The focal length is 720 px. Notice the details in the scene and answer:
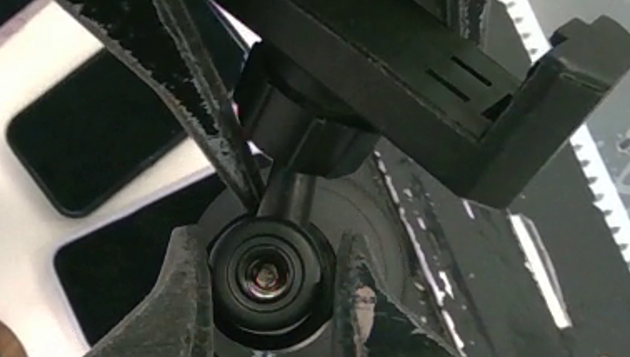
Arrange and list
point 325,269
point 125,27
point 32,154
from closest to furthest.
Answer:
1. point 125,27
2. point 325,269
3. point 32,154

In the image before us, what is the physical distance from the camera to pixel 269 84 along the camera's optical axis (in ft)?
0.368

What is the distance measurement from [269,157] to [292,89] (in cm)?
1.8

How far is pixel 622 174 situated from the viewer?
1.456 feet

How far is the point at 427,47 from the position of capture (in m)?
0.108

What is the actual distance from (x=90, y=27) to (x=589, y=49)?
66mm

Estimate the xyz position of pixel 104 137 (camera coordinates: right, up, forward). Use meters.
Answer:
(-0.127, 0.025, 0.429)

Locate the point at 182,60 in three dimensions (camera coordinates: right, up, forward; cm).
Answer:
(-1.9, 1.7, 10.4)

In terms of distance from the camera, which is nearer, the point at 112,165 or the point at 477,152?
the point at 477,152

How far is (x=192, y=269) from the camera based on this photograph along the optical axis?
11.6 centimetres

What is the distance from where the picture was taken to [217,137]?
0.118 m

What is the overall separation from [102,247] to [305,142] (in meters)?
0.333

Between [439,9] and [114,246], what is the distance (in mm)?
339

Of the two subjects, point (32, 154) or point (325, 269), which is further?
point (32, 154)

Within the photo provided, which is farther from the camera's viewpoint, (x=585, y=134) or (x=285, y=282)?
(x=585, y=134)

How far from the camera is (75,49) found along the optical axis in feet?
1.444

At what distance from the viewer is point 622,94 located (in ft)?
1.471

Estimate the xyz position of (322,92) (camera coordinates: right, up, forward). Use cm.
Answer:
(0.1, 1.3, 11.1)

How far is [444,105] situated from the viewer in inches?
3.84

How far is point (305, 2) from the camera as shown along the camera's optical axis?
0.347 feet

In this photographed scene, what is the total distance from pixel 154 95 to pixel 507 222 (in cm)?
22.6

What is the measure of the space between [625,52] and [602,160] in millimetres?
372

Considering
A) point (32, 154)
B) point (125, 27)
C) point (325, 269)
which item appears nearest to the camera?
point (125, 27)
